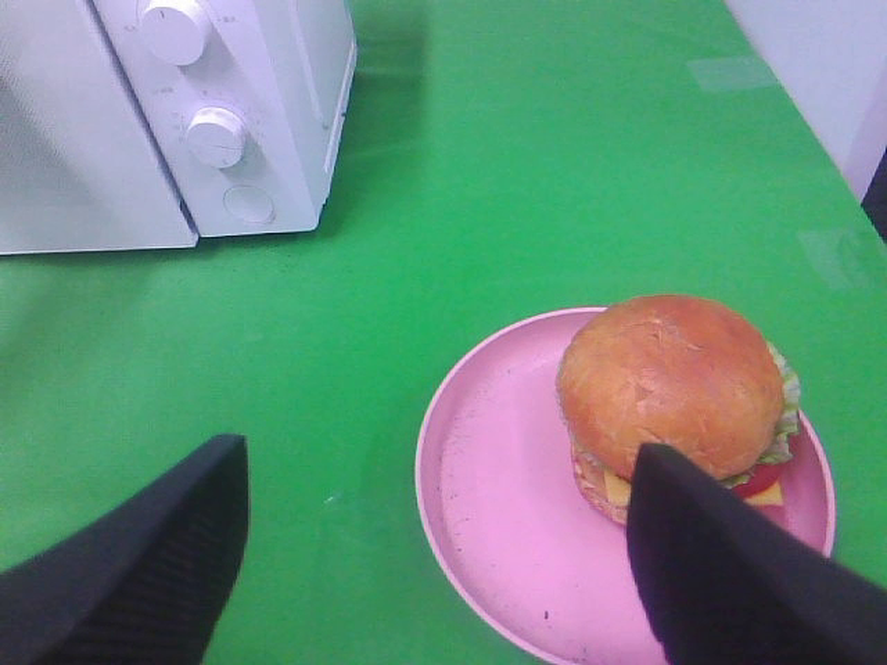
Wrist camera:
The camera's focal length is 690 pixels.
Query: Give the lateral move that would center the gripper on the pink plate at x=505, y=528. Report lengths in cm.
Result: 3.5 centimeters right
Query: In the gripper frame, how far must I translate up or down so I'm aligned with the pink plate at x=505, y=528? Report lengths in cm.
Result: 16.0 centimeters down
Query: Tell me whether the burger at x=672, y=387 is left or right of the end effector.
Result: right
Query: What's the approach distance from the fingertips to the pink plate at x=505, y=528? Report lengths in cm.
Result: 19.0 centimeters
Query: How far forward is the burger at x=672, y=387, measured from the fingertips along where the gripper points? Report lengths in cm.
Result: 16.1 centimeters
